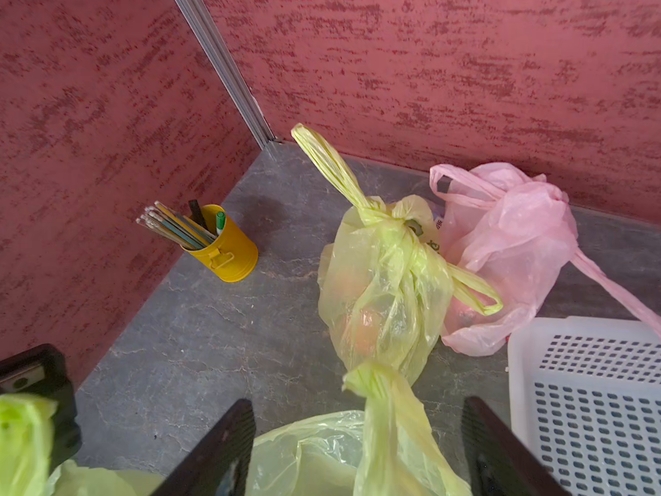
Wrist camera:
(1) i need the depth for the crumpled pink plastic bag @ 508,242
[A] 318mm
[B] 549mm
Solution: [A]
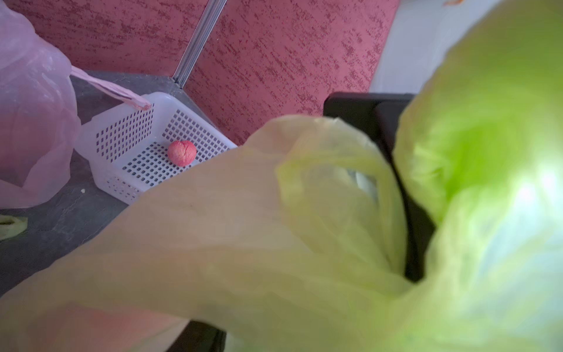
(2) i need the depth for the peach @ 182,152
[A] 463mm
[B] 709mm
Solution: [A]
